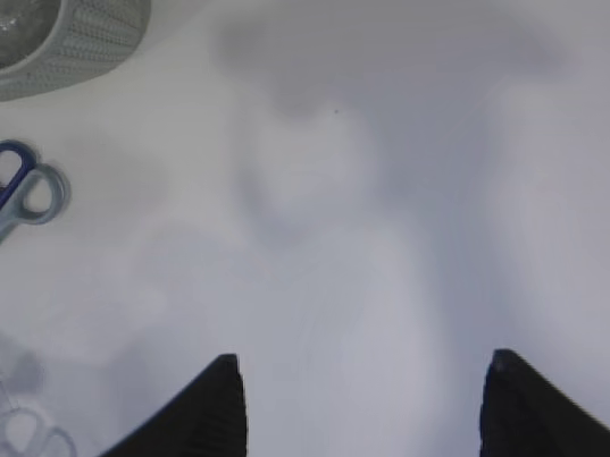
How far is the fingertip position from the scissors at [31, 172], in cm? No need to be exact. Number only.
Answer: 28
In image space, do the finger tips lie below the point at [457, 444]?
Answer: no
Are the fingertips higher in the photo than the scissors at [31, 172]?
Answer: no
